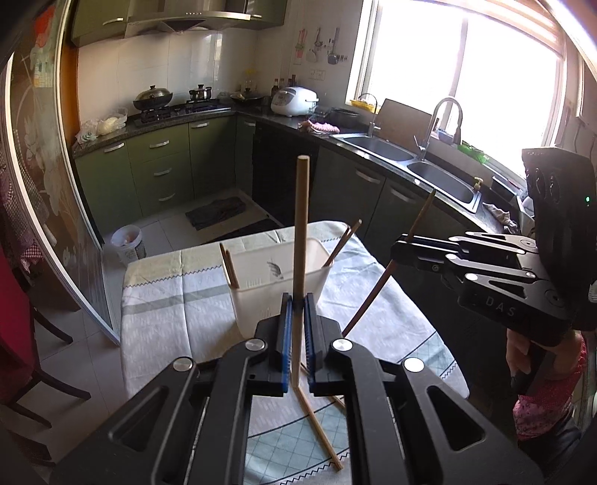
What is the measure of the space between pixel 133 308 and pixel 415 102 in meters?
1.726

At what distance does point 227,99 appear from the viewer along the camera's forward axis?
174.3 centimetres

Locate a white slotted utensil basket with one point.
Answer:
[276, 276]

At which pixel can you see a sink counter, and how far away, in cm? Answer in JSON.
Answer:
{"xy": [410, 164], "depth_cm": 98.6}

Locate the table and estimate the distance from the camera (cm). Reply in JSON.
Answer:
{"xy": [168, 310], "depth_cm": 38.2}

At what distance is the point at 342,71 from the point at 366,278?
1.579 meters

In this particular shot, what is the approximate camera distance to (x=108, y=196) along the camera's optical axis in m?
1.194

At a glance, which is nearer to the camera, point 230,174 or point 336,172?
point 336,172

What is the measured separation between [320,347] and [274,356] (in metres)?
0.018

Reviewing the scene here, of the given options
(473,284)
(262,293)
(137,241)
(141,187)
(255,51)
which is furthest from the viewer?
(255,51)

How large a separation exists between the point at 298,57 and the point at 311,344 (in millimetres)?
2140

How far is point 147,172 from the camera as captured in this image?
133.6cm

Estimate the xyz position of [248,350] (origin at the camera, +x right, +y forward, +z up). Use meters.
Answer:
(-0.017, 0.076, -0.038)

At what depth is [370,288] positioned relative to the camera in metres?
0.488

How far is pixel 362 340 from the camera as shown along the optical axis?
0.390 metres

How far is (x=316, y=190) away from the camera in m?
1.255

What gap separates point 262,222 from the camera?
175.9 centimetres

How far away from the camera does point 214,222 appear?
1.708 meters

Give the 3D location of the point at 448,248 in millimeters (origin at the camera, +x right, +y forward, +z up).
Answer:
(116, 147, -3)

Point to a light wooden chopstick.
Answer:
(300, 231)

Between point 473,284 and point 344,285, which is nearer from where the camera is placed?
point 473,284
